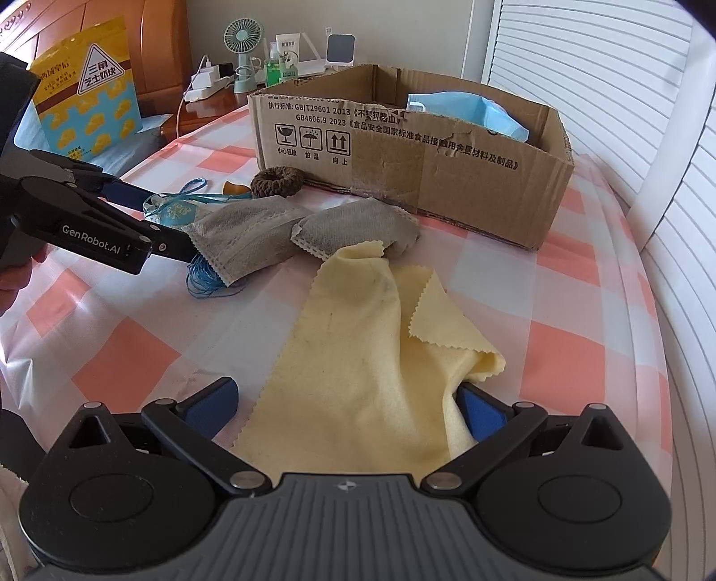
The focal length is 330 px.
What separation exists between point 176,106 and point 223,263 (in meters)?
0.809

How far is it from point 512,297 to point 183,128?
704 mm

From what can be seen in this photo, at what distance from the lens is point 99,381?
0.146 m

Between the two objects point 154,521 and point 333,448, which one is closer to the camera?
point 154,521

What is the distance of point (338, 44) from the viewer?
1.952 ft

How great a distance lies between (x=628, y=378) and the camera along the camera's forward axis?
14.6 cm

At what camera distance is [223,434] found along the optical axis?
0.441 ft

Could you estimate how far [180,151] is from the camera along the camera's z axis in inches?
13.00

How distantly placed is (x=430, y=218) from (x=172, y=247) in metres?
0.183

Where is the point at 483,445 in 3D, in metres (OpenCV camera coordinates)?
(0.031, 0.031, 0.066)

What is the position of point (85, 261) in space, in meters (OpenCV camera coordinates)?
(-0.218, -0.038, 0.214)

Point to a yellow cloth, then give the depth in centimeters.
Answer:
(372, 358), 15.9 centimeters

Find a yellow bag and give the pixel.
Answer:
(85, 94)

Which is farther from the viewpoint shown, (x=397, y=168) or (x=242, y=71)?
(x=242, y=71)

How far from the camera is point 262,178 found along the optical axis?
10.15 inches

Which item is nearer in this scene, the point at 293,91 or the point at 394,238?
the point at 394,238

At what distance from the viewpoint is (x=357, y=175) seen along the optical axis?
244 mm

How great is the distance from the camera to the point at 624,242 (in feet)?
0.788

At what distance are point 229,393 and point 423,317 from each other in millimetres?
98
